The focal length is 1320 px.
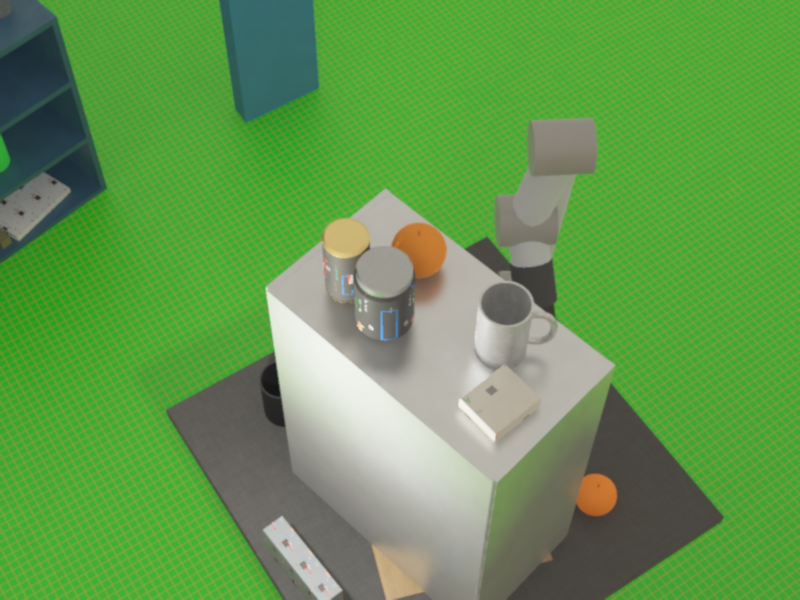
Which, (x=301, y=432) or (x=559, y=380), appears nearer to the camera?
(x=559, y=380)

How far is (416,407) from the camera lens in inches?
70.42

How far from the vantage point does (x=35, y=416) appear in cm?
341.0

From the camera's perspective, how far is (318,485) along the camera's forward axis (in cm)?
232.8

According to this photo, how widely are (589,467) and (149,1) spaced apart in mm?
2498

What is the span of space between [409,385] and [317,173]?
6.939 ft

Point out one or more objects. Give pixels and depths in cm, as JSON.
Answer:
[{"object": "can", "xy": [343, 256], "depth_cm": 177.9}, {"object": "box", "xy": [499, 403], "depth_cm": 176.3}]

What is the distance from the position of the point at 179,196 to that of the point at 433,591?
6.204 ft

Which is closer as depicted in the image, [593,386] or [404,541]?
[593,386]

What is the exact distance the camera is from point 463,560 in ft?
6.608

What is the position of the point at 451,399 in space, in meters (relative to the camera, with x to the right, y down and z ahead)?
(0.070, 0.136, 1.796)

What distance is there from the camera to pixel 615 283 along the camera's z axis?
3.645 metres

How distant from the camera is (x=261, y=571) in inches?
125.37

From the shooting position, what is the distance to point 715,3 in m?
4.236

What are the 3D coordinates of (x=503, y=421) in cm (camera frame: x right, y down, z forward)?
(13.7, 16.1, 174.8)

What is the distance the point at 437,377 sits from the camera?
1.814m

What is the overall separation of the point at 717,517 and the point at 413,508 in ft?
2.090
